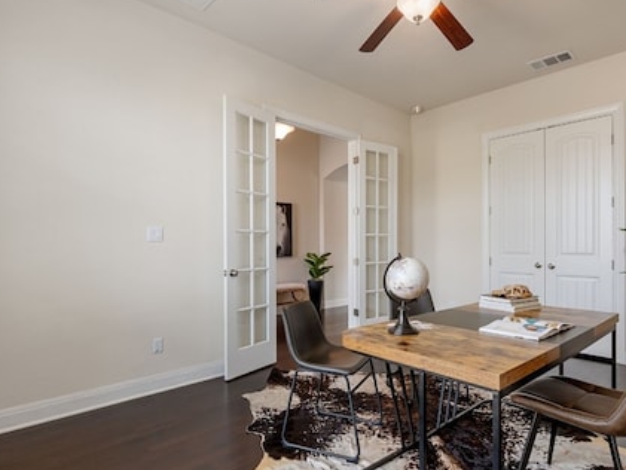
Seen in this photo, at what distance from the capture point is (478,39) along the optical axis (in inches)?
135

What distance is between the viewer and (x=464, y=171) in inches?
192

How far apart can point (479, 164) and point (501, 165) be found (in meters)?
0.29

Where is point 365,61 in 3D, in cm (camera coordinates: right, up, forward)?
(53, 172, 393)

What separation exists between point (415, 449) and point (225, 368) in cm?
182

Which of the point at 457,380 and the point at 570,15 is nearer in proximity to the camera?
the point at 457,380

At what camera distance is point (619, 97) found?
3619 millimetres

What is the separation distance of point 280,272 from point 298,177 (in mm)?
1788

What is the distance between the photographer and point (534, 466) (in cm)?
189

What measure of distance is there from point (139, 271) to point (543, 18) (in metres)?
3.77

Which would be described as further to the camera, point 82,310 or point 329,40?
point 329,40

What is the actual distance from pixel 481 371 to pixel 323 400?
1.82 meters

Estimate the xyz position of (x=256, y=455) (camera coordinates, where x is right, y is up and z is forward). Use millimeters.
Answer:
(-299, -1198, 2089)

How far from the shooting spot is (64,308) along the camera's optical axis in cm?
272

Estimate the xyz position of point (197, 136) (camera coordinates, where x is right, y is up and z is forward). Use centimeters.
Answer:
(-97, 83, 340)

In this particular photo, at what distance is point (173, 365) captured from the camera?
321cm

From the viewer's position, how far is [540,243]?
4133 millimetres

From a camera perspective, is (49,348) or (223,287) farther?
(223,287)

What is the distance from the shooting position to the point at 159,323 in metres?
3.15

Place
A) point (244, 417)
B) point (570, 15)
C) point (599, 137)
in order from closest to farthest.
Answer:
point (244, 417) → point (570, 15) → point (599, 137)

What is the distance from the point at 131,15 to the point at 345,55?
1842 mm

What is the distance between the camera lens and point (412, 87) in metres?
4.52

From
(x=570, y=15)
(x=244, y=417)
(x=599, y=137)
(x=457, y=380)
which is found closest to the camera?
(x=457, y=380)
